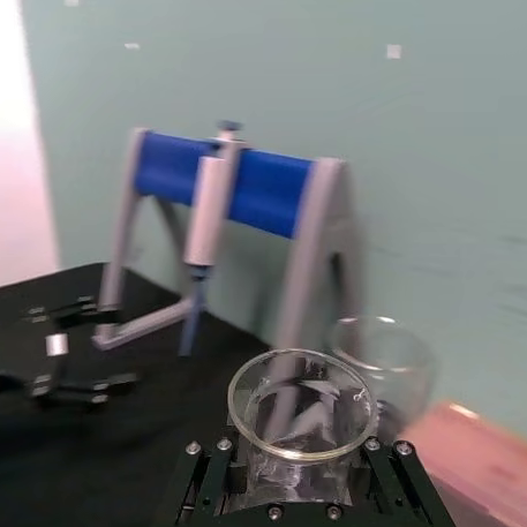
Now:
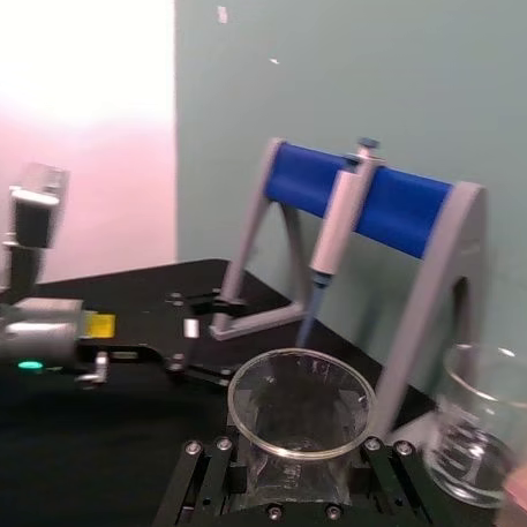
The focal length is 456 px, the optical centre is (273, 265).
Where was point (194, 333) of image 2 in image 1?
[61, 350]
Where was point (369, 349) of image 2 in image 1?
[263, 336]
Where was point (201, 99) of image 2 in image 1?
[60, 92]
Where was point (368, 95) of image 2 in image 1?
[230, 77]
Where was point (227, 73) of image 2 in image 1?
[84, 62]
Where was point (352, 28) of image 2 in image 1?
[206, 7]
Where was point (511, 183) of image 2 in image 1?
[372, 156]
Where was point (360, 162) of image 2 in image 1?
[222, 145]
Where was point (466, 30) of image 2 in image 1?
[314, 6]
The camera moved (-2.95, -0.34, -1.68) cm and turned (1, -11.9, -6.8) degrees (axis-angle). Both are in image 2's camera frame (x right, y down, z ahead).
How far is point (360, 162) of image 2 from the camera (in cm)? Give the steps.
Same point in image 1: (222, 145)
Lens distortion: small
With the camera's turn undone = (222, 145) rotated by (-1, 11.9, 6.8) degrees = (331, 154)
Shift in x = 331 - 360 = -29 px
Pixels from centre = 331 - 273 = 58 px
Depth = (focal length × move right - pixels from centre × move ahead) / shift = (456 × (-2.95) - 58 × (-1.68)) / (-29) = (-1345.2 - (-97.44)) / (-29) = -1247.76 / (-29) = 43.0 cm
